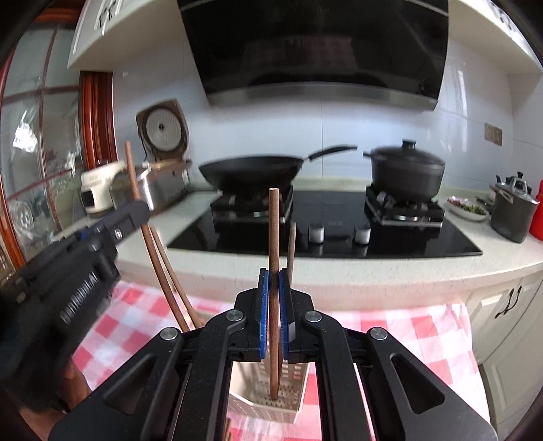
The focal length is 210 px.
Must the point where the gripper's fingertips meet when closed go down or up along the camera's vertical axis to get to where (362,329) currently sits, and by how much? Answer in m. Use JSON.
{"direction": "down", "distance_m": 0.159}

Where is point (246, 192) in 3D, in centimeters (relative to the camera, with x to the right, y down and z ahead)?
(-7.1, -8.4, 55.3)

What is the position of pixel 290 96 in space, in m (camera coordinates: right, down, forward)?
(0.067, -0.475, 0.677)

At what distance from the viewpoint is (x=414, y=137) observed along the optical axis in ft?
2.259

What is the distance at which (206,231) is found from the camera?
52.4 centimetres

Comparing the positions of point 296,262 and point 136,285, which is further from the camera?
point 136,285

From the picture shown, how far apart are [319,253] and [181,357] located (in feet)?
1.222

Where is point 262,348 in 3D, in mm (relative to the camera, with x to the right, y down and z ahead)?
(-4, 44, 65)

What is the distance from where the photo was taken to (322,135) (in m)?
0.773

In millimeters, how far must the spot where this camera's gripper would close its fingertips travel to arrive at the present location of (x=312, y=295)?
242

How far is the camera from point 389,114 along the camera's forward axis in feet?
2.216

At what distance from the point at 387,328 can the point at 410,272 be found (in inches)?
4.56

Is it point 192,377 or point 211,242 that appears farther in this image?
point 211,242

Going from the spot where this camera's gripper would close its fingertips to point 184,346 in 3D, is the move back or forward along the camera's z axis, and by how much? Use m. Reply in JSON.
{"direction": "back", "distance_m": 0.065}

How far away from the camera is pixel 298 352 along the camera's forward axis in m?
0.063

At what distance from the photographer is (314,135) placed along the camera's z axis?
779mm

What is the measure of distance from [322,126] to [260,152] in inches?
11.11

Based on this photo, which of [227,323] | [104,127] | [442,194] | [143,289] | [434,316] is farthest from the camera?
[104,127]

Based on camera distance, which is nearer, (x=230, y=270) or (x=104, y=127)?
(x=230, y=270)

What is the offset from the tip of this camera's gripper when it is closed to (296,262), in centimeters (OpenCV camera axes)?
(4.4, 3.6, 26.2)

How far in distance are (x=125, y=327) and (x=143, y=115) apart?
83.7 centimetres

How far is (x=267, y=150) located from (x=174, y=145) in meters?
0.414

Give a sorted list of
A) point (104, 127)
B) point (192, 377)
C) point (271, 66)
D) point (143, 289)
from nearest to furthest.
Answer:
point (192, 377) < point (143, 289) < point (271, 66) < point (104, 127)

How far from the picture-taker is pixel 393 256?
37.7cm

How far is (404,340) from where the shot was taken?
28.5 cm

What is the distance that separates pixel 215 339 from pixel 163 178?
737 mm

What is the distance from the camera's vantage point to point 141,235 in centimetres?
53.8
